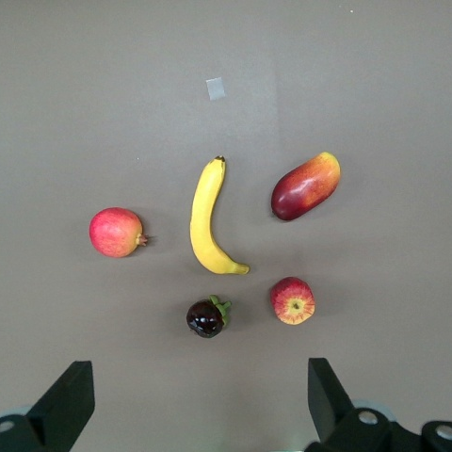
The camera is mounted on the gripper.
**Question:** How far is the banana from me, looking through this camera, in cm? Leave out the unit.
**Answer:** 57.0

